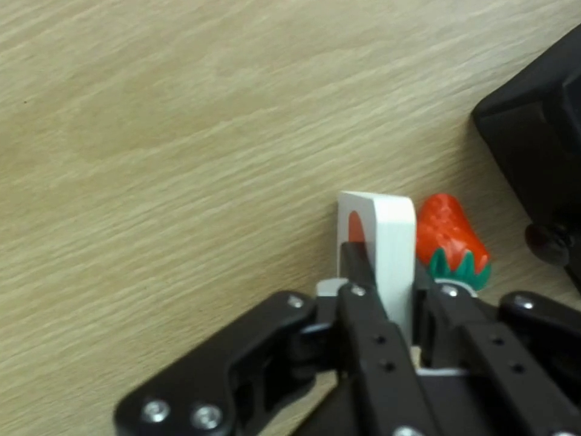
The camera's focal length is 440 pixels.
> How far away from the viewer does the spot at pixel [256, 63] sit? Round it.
9 in
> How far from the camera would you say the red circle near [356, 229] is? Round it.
7 in
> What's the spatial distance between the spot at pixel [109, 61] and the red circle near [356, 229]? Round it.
6 in
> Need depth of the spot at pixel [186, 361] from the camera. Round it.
4 in
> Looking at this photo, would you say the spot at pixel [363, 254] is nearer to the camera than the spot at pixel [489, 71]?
yes
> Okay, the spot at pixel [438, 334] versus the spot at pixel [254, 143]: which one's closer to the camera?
the spot at pixel [438, 334]
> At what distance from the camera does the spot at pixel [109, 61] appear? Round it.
8 in
